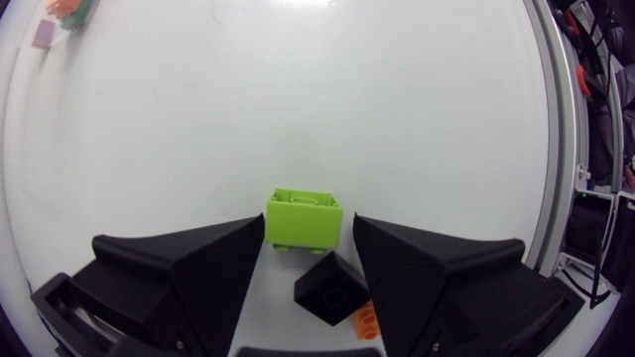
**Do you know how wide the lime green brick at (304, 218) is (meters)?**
I'd estimate 0.033 m.

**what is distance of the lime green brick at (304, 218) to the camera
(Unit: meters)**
Depth: 0.092 m.

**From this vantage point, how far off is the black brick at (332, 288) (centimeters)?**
Close to 10.2 cm.

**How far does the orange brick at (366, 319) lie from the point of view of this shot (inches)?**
I'd estimate 4.3 in.

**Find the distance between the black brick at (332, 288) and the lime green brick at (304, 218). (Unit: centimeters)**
Estimated: 4.4 cm.

